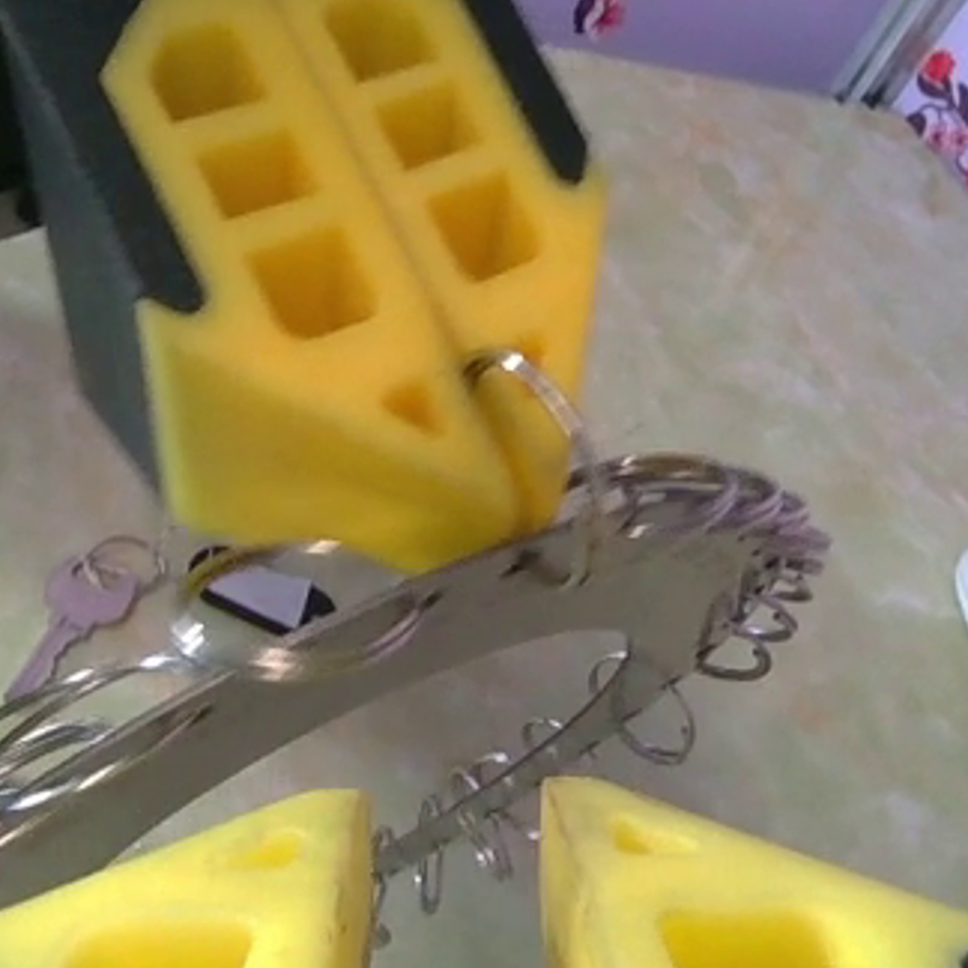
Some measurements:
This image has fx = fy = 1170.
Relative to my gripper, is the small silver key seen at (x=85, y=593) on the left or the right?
Left, no doubt.
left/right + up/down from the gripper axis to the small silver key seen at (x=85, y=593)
To line the gripper up with the small silver key seen at (x=85, y=593) in its own frame, it should move 10 centimeters to the left and 13 centimeters down.
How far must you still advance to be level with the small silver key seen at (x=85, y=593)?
The small silver key seen at (x=85, y=593) is 21 centimeters ahead.
